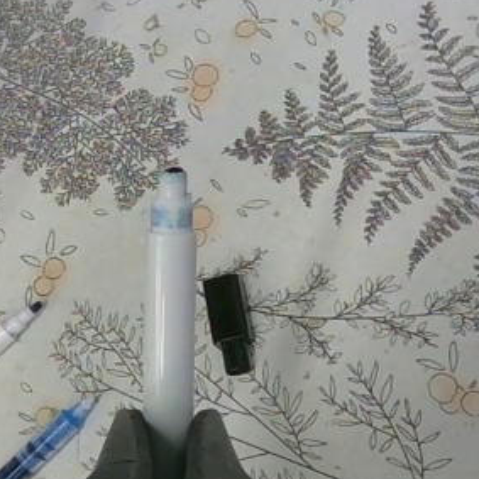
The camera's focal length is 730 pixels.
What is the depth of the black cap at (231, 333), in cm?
24.8
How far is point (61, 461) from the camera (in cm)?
26.8
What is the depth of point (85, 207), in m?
0.290
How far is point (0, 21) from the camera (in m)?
0.328
